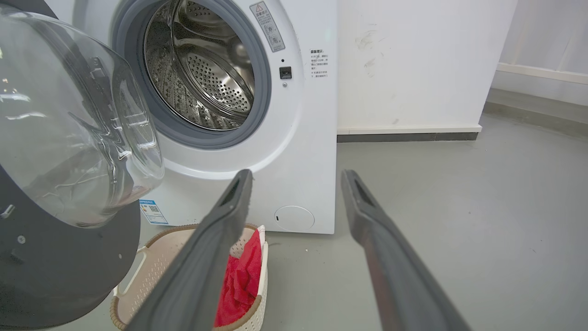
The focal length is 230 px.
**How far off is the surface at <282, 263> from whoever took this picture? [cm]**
63.6

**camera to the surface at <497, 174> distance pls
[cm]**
83.6

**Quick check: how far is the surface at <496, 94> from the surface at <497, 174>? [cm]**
80.6

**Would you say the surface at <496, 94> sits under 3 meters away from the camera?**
Yes

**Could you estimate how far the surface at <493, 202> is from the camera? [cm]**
73.3

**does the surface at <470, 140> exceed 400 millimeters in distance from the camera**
Yes

